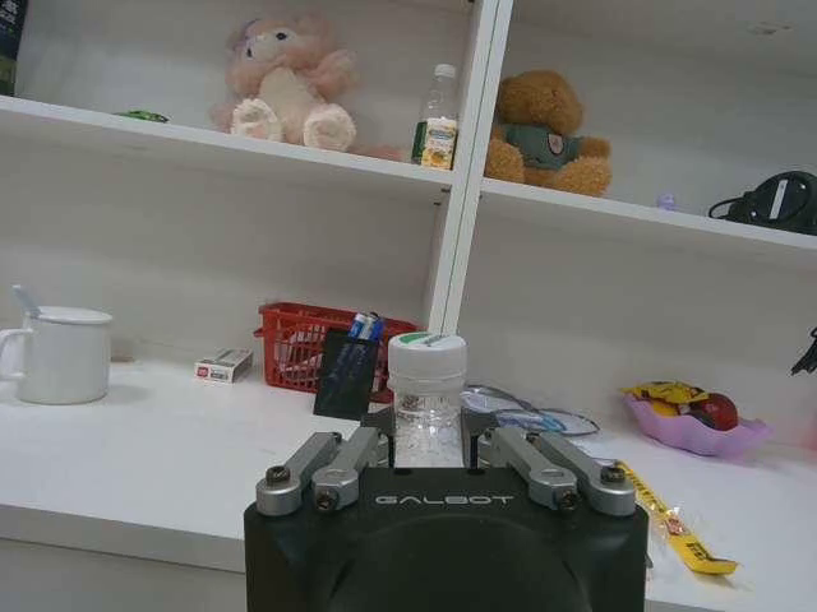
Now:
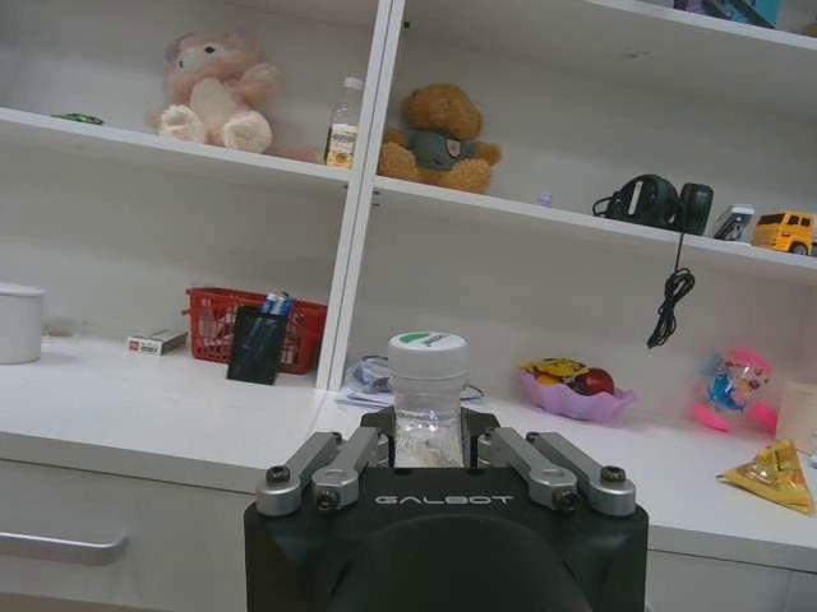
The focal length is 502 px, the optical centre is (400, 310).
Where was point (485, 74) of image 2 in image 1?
[584, 59]
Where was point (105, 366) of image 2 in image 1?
[178, 401]
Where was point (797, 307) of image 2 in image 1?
out of view
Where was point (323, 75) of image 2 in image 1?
[402, 64]
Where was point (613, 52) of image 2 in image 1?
[745, 28]
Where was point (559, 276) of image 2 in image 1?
[666, 287]
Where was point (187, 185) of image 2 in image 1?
[251, 188]
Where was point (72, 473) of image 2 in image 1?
[174, 568]
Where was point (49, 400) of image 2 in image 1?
[130, 458]
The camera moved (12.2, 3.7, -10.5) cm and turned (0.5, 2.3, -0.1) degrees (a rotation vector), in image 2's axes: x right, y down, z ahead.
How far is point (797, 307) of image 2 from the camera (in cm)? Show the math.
Same point in image 1: out of view, so can't triangulate
Estimated depth ≈ 107.2 cm
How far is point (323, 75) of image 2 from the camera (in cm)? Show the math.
Same point in image 1: (402, 64)
Lens distortion: small
Corrected for the turn = (402, 64) rotated by (-0.5, -2.3, 0.1) degrees = (382, 69)
Shift in x = 382 - 323 = 59 px
Pixels from centre = 382 - 400 = -18 px
Depth = (focal length * move right - pixels from centre * move ahead) / shift = (502 * 12.2 - (-18) * (-10.5)) / 59 = (6124.4 - 189) / 59 = 5935.4 / 59 = 100.6 cm
